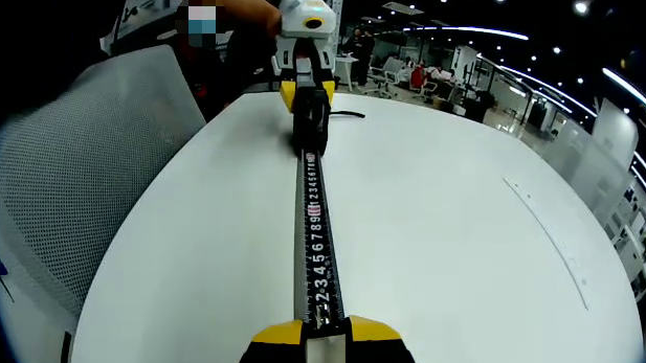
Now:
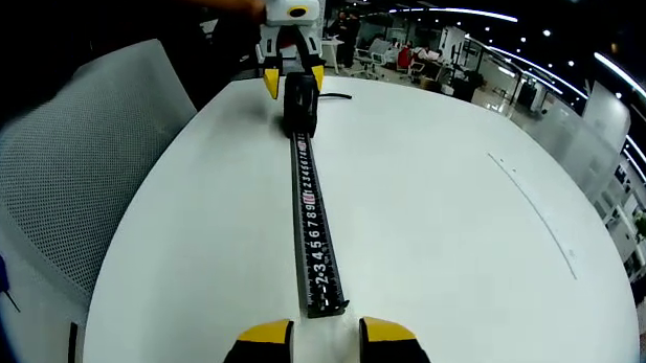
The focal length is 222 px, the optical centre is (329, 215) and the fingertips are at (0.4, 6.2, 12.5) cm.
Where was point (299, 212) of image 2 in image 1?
[303, 225]
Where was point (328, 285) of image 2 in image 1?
[329, 303]
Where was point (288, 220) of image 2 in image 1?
[289, 234]
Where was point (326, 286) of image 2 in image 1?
[326, 303]
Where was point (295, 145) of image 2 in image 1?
[303, 159]
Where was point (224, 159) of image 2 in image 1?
[230, 174]
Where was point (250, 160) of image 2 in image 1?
[258, 174]
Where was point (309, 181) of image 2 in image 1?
[316, 192]
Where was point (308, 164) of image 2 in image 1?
[316, 176]
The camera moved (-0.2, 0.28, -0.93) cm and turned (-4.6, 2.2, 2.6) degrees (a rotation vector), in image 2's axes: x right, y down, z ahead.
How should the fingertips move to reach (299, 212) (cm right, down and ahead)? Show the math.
Same point in image 1: (303, 225)
Lens distortion: small
With the camera's turn undone = (303, 225) rotated by (4.6, -2.2, -2.6) degrees = (294, 209)
Disparity in x = 294 - 299 = -5 px, too small to triangulate
Depth ≈ 17.8 cm
Right of the camera = (x - centre x) · depth / focal length = (299 - 329) · 17.8 / 222 = -2.4 cm
Down from the camera = (y - centre y) · depth / focal length = (212 - 215) · 17.8 / 222 = -0.2 cm
Offset = (right, down, depth) - fingertips = (-2.4, -0.2, 17.8) - (0.4, 6.2, 12.5) = (-2.8, -6.4, 5.3) cm
Between the fingers? no
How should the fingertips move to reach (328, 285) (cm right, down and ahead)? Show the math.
Same point in image 1: (329, 303)
Lens distortion: small
With the camera's turn undone = (329, 303) rotated by (4.6, -2.2, -2.6) degrees = (324, 283)
Disparity in x = 324 - 328 = -4 px, too small to triangulate
Depth ≈ 13.4 cm
Right of the camera ≈ 0.0 cm
Down from the camera ≈ 4.4 cm
Offset = (right, down, depth) - fingertips = (0.0, 4.4, 13.4) - (0.4, 6.2, 12.5) = (-0.4, -1.8, 0.9) cm
Between the fingers? maybe
